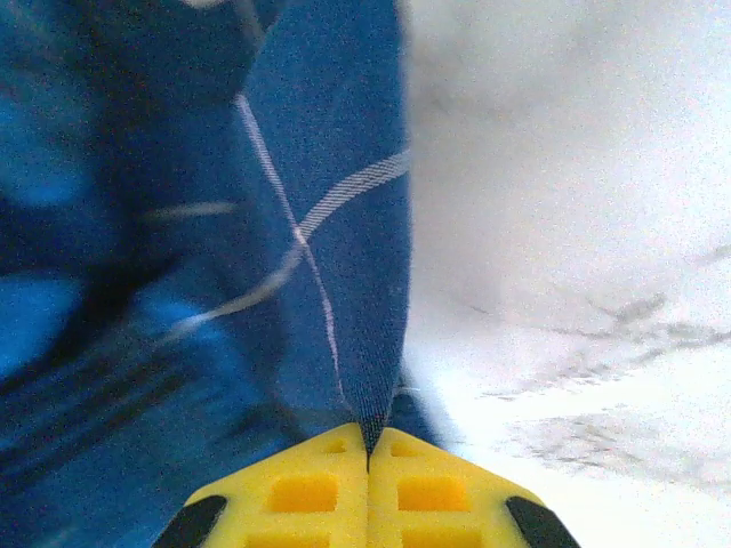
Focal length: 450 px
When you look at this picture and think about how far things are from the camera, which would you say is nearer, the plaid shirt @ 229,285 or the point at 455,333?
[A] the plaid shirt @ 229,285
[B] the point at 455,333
B
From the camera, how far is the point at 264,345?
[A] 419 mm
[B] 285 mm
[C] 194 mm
C
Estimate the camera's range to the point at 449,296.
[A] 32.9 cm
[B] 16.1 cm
B
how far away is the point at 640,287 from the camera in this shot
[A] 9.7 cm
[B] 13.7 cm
B
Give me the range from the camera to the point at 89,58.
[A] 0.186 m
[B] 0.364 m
A
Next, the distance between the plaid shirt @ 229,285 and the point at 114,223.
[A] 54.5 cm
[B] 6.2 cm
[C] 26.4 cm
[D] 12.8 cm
B
